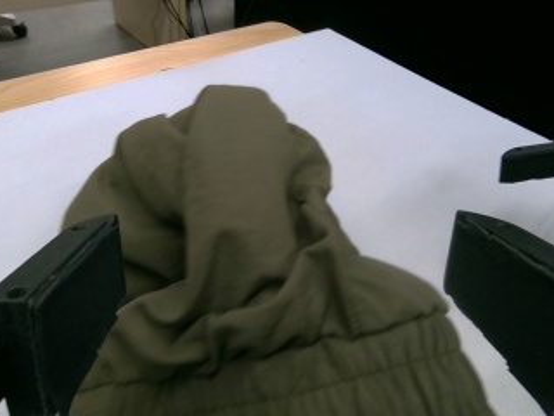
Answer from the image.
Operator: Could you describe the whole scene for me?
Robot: A crumpled olive-green piece of fabric with a gathered band lies on a white surface, with a light wooden edge visible behind it. Dark gripper parts come in from the left and right sides. The background shows a bit of grey floor, a tan box-like object with some cables, and a very dark area on the right.
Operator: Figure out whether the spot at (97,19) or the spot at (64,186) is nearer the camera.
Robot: The spot at (64,186) is closest.
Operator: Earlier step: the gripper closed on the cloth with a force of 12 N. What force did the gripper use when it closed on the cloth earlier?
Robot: It used a force of 12 N.
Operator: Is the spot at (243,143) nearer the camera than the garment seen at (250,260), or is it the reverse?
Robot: The garment seen at (250,260), I think.
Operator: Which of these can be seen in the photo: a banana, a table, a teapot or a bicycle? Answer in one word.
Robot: Table
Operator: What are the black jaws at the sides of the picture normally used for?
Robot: They are normally used to grip and hold objects.
